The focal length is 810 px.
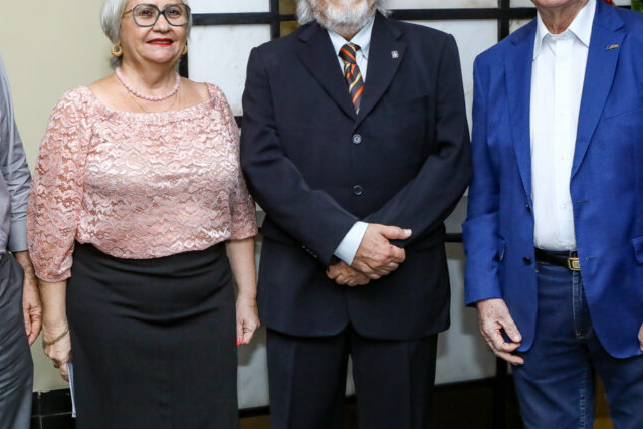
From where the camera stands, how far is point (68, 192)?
1.86m

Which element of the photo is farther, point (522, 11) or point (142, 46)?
point (522, 11)

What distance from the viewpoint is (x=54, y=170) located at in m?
1.86

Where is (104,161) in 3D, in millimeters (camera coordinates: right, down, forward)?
(-510, -125, 1858)

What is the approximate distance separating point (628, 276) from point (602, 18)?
593 mm

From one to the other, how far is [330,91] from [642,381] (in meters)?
0.98

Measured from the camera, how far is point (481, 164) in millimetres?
2059

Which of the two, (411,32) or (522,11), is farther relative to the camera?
(522,11)

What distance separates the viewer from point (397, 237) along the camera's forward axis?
191 cm

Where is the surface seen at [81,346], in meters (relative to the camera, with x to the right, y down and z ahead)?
(-0.60, 0.33, 1.98)

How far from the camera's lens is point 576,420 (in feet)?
6.64

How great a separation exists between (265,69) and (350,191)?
0.38 metres

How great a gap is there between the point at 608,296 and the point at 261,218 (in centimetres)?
121

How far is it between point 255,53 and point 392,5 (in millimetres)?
726

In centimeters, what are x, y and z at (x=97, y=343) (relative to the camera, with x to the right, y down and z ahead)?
(-55, 32, 195)

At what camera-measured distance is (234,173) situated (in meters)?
2.01

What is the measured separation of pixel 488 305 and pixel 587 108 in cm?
53

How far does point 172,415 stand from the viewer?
79.0 inches

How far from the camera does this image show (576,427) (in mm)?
2026

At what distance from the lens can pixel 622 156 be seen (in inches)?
72.8
